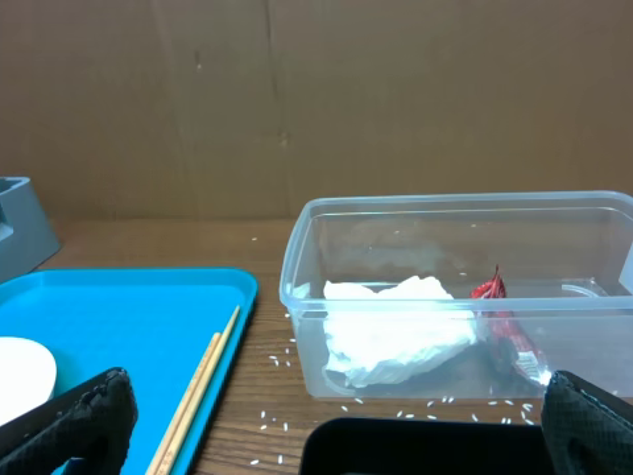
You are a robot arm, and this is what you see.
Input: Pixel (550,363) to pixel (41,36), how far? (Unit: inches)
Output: My estimate is 28.0 in.
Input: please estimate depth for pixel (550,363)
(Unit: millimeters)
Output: Somewhere near 291 mm.
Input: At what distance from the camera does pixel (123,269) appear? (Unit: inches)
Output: I'd estimate 19.7 in.
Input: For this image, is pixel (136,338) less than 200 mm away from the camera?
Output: Nope.
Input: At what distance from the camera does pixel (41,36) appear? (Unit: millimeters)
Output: I'd say 589 mm.
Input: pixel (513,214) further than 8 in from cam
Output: Yep.
